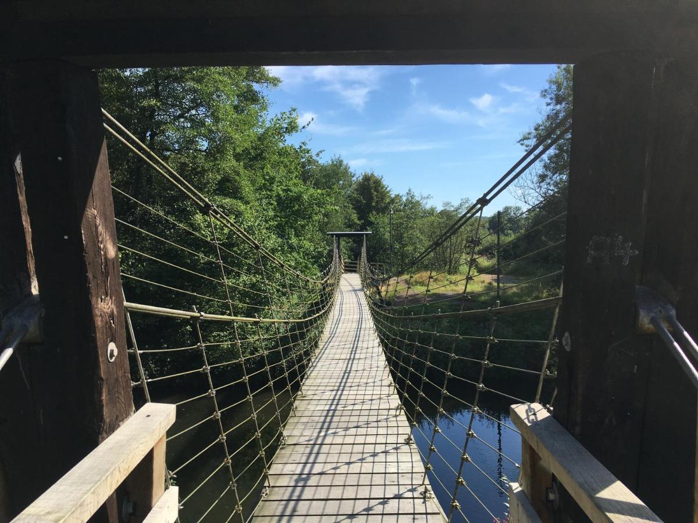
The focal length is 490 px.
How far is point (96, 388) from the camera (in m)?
1.580
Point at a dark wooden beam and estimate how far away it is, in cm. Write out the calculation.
Pixel: (73, 264)
Edge pixels: (56, 61), (111, 511)
Span in pixels = √((111 - 56)² + (511 - 61)²) = 453 px
True span ≈ 144.0 cm
Distance from the camera = focal length × true span / span in pixels = 490 × 144.0 / 453 = 155.8 cm
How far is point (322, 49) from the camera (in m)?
1.535
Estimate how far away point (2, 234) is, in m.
1.561
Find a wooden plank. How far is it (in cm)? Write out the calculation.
Pixel: (346, 506)
Edge pixels: (257, 508), (433, 506)
Span in pixels = √((433 - 257)² + (508 - 506)²) = 176 px
True span ≈ 112.2 cm
Distance from the camera = focal length × true span / span in pixels = 490 × 112.2 / 176 = 312.4 cm
